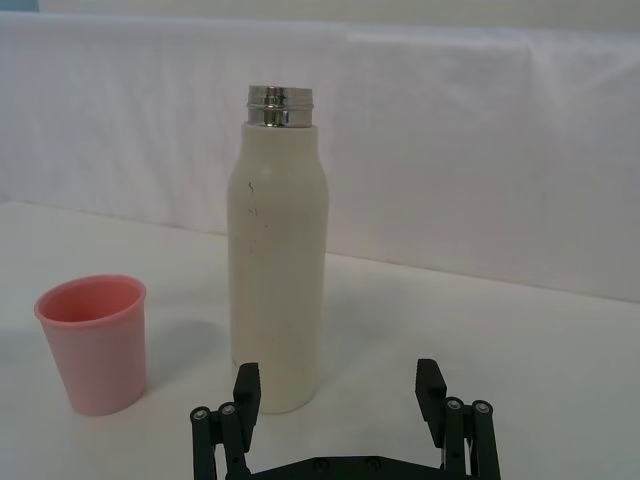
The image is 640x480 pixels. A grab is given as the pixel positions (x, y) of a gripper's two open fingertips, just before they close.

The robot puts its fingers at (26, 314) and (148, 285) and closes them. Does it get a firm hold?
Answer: No

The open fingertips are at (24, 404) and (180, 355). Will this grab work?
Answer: No

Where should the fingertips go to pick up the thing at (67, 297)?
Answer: [[24, 351], [164, 316]]

